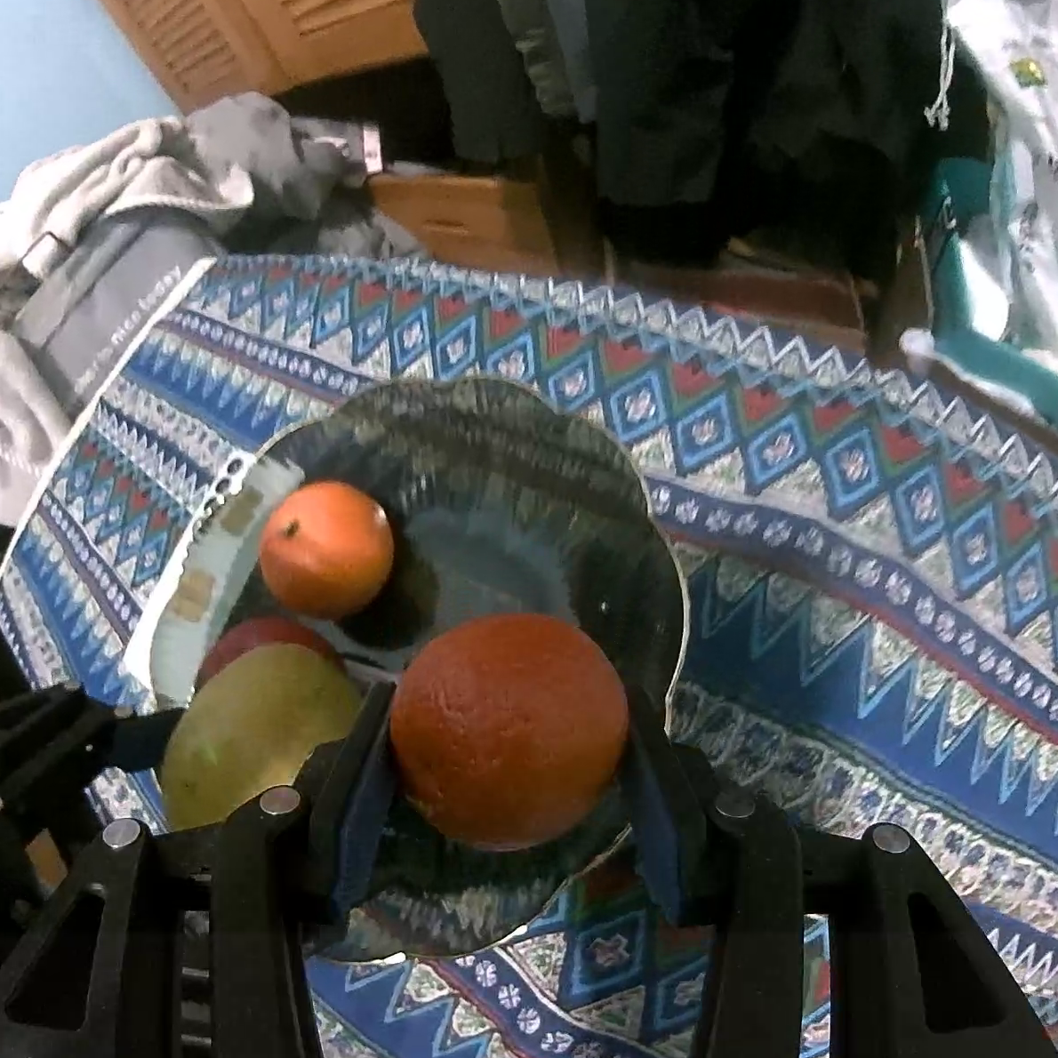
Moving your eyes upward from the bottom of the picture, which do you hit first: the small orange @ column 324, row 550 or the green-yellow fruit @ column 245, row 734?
the green-yellow fruit
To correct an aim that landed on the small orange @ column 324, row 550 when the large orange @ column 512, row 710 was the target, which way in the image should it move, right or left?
right
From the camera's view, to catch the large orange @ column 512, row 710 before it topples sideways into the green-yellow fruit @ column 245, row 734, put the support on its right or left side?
left
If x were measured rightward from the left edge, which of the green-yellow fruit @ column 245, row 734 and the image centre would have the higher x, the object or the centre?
the centre
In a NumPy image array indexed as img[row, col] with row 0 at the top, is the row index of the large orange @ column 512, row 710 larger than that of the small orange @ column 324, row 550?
yes
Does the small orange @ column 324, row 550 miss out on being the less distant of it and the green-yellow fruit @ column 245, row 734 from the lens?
yes
